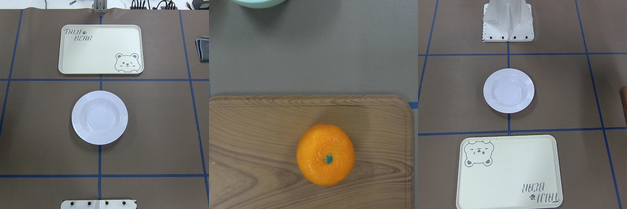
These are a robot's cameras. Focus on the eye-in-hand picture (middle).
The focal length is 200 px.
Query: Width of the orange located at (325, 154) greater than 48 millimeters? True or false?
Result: True.
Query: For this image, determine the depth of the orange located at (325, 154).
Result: 226 millimeters.
